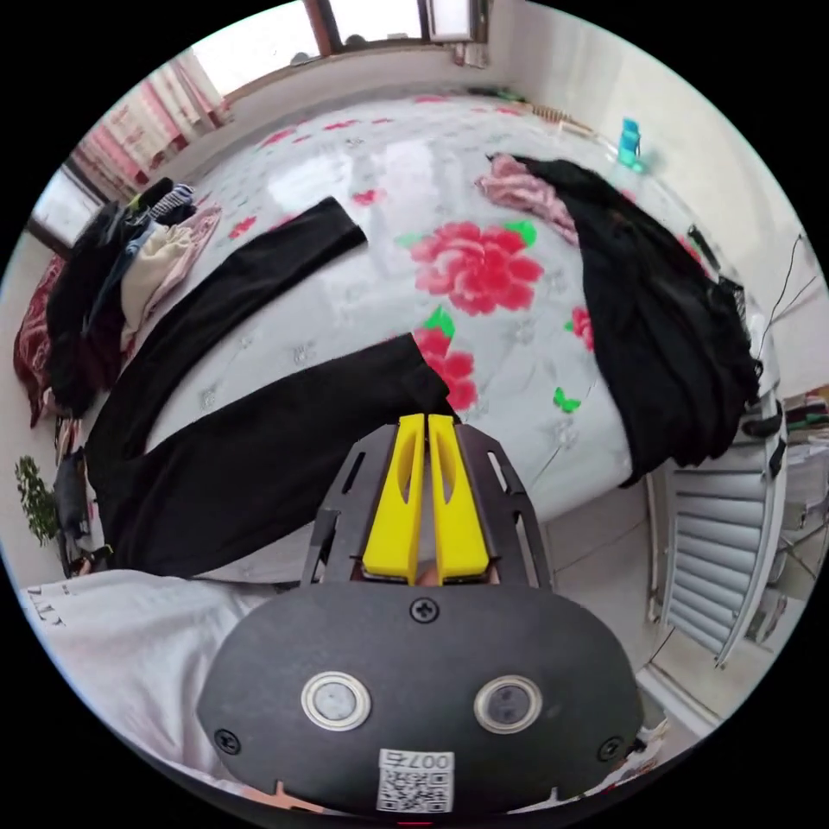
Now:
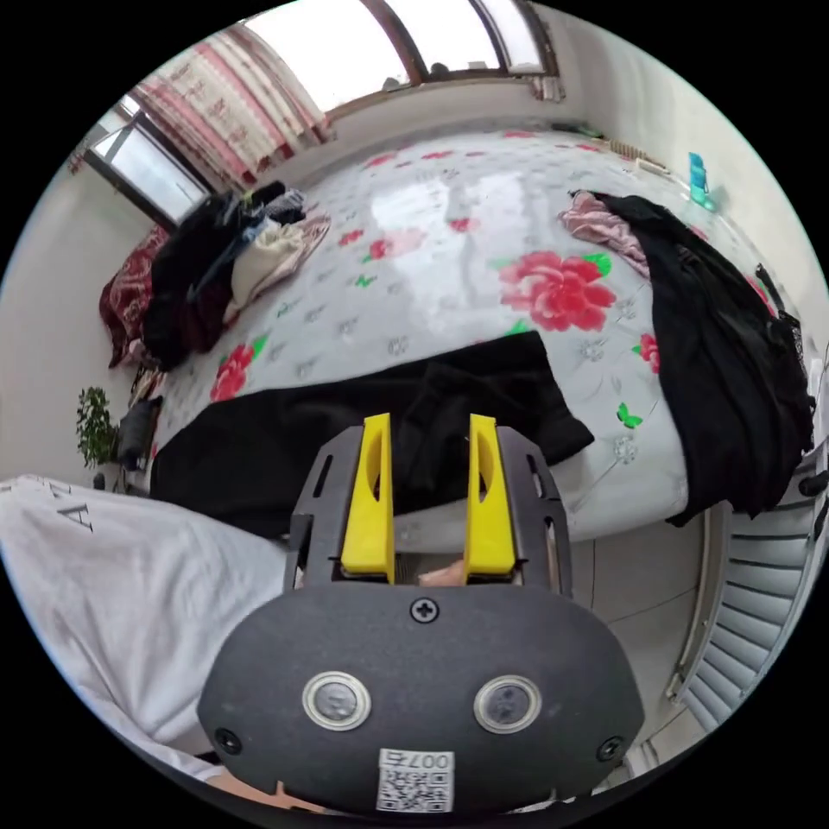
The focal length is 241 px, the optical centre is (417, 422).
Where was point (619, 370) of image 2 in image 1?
[552, 351]
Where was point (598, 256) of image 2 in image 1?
[520, 224]
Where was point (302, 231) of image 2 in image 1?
[191, 229]
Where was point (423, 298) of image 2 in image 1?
[327, 290]
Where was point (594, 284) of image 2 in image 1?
[519, 256]
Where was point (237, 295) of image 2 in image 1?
[129, 318]
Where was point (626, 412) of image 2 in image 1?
[563, 396]
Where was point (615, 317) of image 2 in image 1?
[543, 292]
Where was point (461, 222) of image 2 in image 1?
[366, 195]
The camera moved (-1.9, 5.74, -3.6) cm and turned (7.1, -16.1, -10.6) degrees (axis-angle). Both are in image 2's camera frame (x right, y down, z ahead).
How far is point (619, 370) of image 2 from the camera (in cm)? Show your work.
In image 1: (552, 351)
Lens distortion: too large to triangulate
Estimated depth ≈ 29.4 cm
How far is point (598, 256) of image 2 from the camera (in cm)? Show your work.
In image 1: (520, 224)
Lens distortion: too large to triangulate
Estimated depth ≈ 35.4 cm
